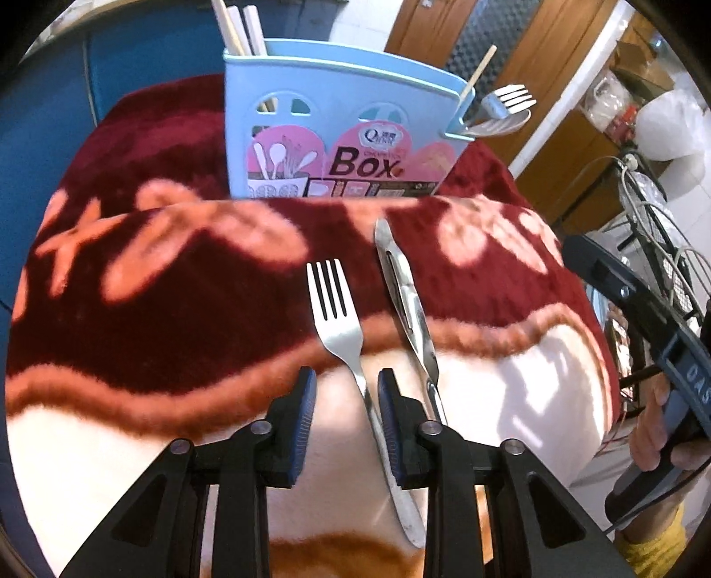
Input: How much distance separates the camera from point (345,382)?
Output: The camera depth at point (345,382) is 137 mm.
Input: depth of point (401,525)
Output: The range from the camera to point (401,525) is 107 mm.
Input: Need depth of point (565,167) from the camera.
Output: Point (565,167) lies at roughly 776 mm from the camera.
